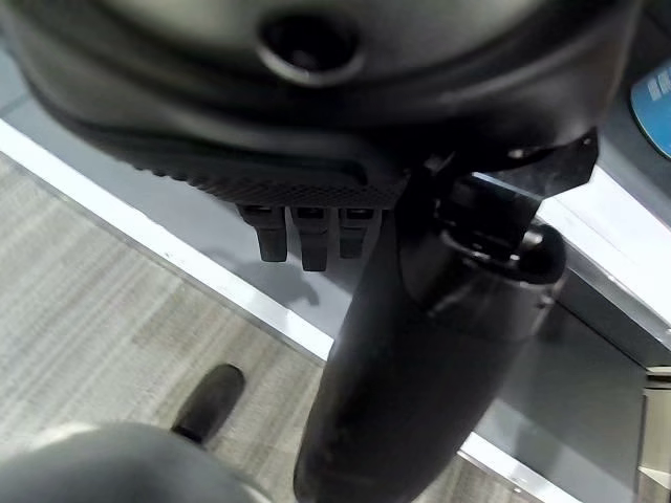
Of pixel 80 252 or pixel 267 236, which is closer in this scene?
pixel 267 236

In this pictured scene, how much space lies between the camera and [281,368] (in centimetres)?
57.9

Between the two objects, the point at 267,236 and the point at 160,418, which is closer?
the point at 267,236

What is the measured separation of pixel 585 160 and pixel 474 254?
0.028 meters

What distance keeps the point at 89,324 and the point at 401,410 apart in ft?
2.016

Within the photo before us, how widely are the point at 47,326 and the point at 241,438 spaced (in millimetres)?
351

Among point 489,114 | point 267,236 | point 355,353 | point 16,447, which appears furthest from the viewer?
point 16,447

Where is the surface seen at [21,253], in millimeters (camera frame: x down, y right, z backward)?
(-19, -527, -506)

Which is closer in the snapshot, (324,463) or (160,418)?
(324,463)

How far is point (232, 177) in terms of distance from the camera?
66 millimetres

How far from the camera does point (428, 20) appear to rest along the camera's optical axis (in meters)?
0.044

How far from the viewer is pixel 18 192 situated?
523 mm

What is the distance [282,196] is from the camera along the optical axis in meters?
0.077

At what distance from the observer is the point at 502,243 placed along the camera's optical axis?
63 millimetres

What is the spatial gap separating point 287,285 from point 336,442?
42.1 centimetres

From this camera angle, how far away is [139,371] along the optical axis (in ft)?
1.694

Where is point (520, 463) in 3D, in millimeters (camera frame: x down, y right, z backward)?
(371, 317, -596)

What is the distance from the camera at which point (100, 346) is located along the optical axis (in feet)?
1.668

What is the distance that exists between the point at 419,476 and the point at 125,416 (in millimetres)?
577

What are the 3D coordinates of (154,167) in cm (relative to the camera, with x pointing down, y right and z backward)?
(-1.9, -3.9, -6.3)

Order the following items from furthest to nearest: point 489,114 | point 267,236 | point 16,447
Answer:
1. point 16,447
2. point 267,236
3. point 489,114

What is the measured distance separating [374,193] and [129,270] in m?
0.609

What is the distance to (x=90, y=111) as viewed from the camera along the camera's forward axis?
53 millimetres
